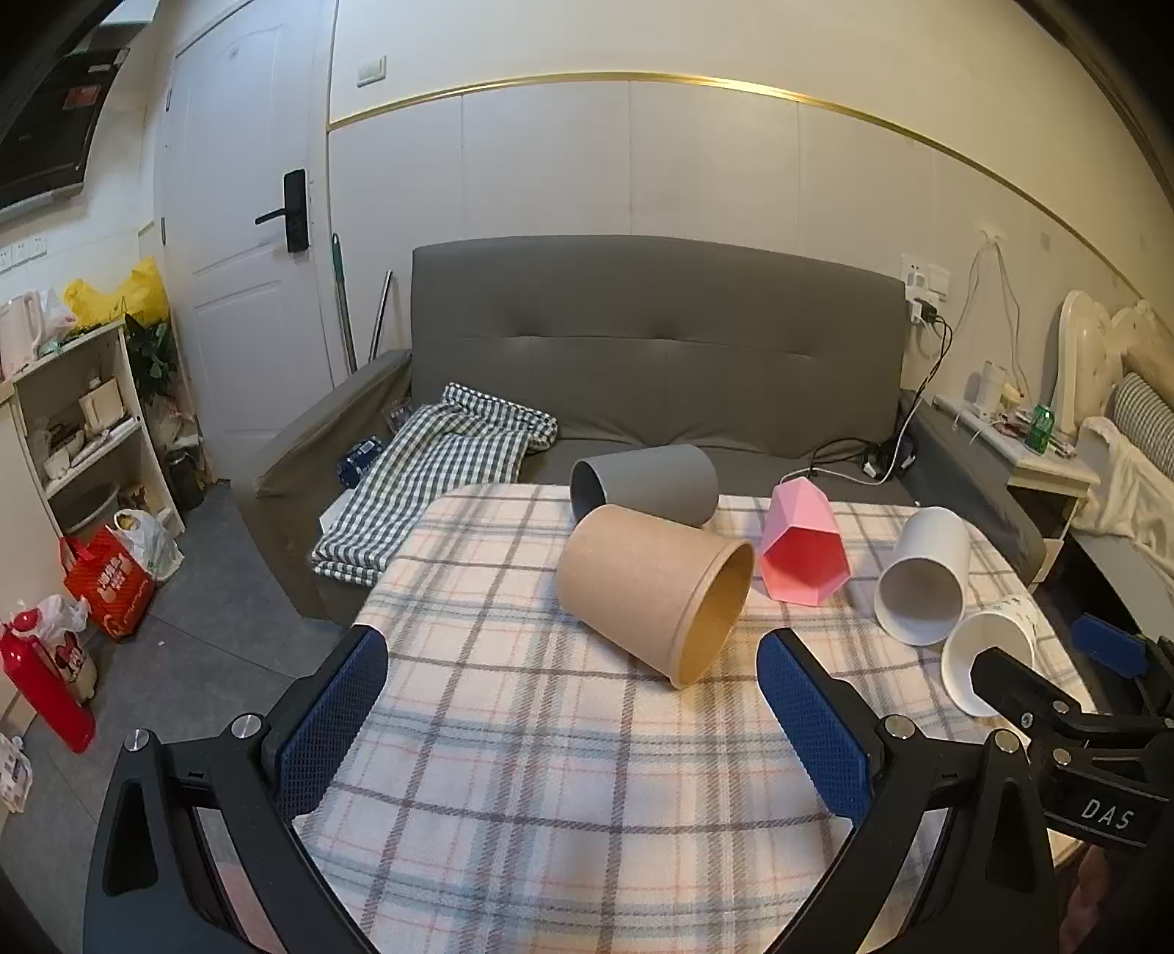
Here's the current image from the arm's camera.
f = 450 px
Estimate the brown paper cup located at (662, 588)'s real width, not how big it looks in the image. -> 7 cm, roughly.
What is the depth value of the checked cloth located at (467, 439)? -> I'd say 83 cm.
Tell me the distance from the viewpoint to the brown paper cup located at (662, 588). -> The depth is 21 cm.
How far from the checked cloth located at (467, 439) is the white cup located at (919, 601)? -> 76 cm
